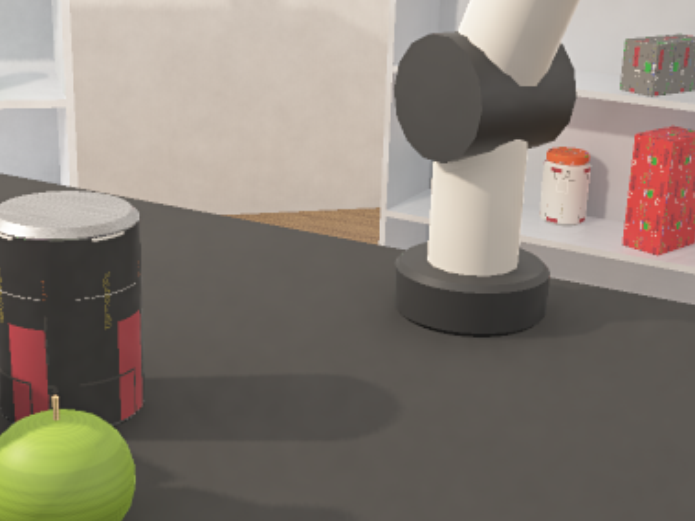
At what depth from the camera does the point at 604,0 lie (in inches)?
74.33

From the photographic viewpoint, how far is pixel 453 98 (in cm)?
70.9

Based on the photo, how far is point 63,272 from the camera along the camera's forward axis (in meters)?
0.572

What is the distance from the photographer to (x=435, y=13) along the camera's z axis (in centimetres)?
201.7

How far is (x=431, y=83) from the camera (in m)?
0.722

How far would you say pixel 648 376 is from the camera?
69.8cm

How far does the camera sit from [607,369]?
2.318 ft

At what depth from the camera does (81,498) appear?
478 millimetres

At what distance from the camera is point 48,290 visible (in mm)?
575
